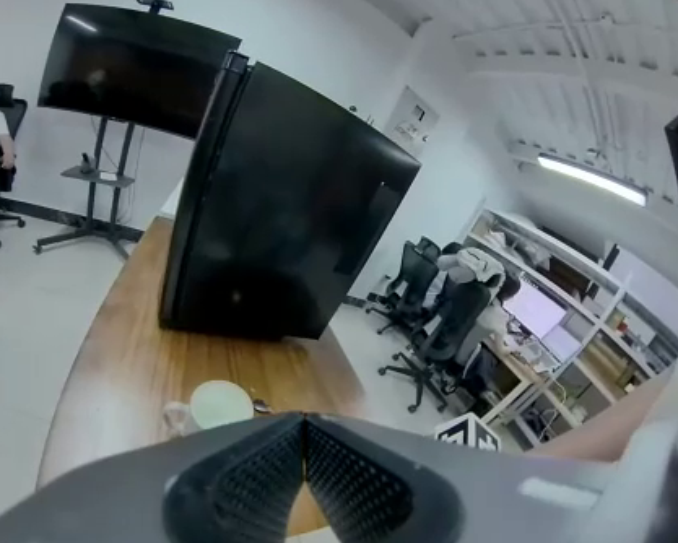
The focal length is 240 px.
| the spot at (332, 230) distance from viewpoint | 459 mm. |
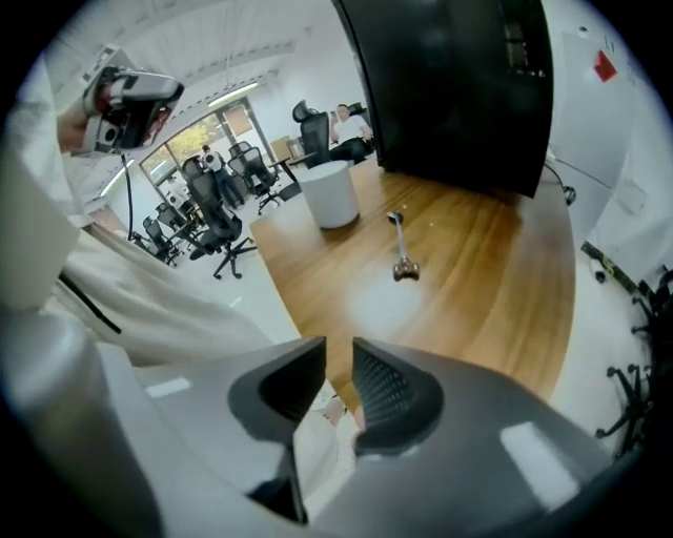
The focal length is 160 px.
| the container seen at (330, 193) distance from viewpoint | 222 mm. |
